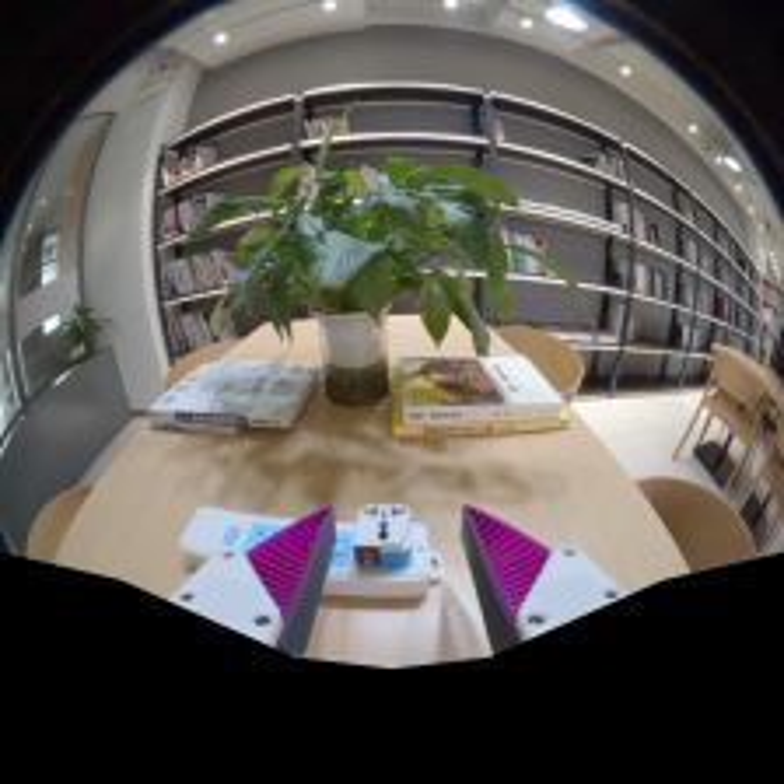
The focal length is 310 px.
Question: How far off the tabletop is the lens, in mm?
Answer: It's 216mm up.

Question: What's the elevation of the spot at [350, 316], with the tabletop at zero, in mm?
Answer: Its height is 128mm.

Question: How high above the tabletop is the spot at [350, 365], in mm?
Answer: Its height is 60mm.

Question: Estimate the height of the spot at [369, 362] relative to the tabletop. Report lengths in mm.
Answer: It's 61mm up.

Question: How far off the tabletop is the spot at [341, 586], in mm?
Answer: It's 22mm up.

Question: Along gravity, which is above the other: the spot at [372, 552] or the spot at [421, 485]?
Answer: The spot at [372, 552] is higher.

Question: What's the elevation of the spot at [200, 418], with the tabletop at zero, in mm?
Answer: It's 25mm up.

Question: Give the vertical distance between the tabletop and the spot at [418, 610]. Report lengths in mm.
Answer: It's 0mm up.

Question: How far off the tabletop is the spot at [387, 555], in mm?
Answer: Its height is 47mm.

